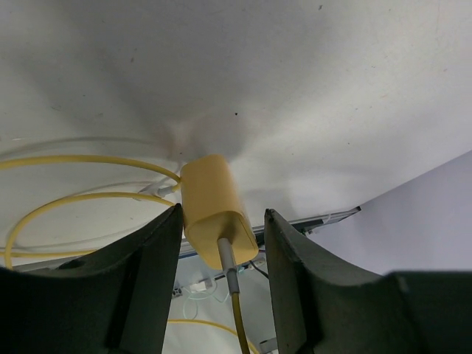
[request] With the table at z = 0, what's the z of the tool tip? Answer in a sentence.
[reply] The fingertips are 1.5 in off the table.
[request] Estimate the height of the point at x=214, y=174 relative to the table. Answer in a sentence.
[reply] Relative to the table, the height of the point at x=214, y=174 is 0.8 in.
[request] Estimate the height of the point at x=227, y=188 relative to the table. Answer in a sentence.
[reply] The point at x=227, y=188 is 1.3 in above the table.
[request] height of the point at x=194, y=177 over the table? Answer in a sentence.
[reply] The point at x=194, y=177 is 0.8 in above the table.
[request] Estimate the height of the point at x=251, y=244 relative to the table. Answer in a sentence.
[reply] Relative to the table, the height of the point at x=251, y=244 is 2.3 in.
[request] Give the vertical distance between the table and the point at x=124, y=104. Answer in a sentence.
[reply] The point at x=124, y=104 is 0.0 in above the table.
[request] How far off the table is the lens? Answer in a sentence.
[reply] The lens's height over the table is 3.0 in.
